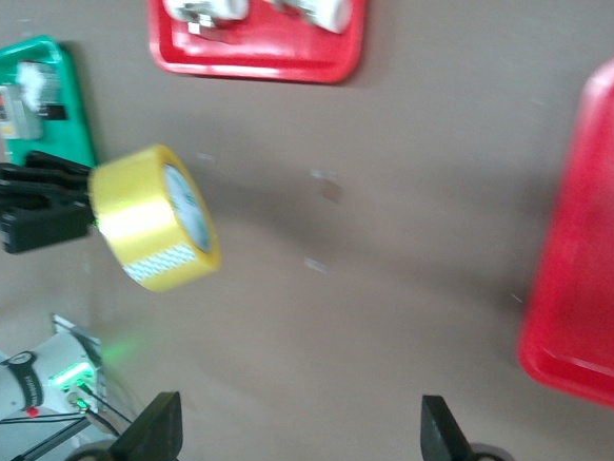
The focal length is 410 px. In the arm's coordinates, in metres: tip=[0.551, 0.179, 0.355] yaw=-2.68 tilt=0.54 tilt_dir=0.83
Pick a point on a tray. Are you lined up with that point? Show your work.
Tray: pixel (609, 254)
Going straight down, the gripper lands at: (473, 223)
Error right in the image ≈ 0.135 m
Error up in the image ≈ -0.017 m
Image right, in the arm's axes = (cos(yaw), sin(yaw)) = (cos(-2.68), sin(-2.68)) = (-0.895, -0.445)
Image up, in the arm's axes = (-sin(yaw), cos(yaw)) = (0.445, -0.895)
Move = error right × image right + error up × image up = 0.135 × (-0.895, -0.445) + (-0.017) × (0.445, -0.895) = (-0.128, -0.045) m
New position = tip + move = (0.551, 0.179) + (-0.128, -0.045) = (0.423, 0.134) m
Length of the move = √((-0.128)² + (-0.045)²) = 0.136 m
Lined up (within 0.02 m)? 0.136 ≥ 0.02, so no
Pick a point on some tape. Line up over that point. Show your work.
Tape: pixel (154, 221)
Going straight down, the gripper lands at: (473, 223)
Error right in the image ≈ -0.134 m
Error up in the image ≈ 0.052 m
Image right, in the arm's axes = (cos(yaw), sin(yaw)) = (cos(-2.68), sin(-2.68)) = (-0.895, -0.445)
Image up, in the arm's axes = (-sin(yaw), cos(yaw)) = (0.445, -0.895)
Move = error right × image right + error up × image up = -0.134 × (-0.895, -0.445) + 0.052 × (0.445, -0.895) = (0.143, 0.013) m
New position = tip + move = (0.551, 0.179) + (0.143, 0.013) = (0.694, 0.192) m
Length of the move = √(0.143² + 0.013²) = 0.144 m
Lined up before the move (within 0.02 m)? 0.144 ≥ 0.02, so no
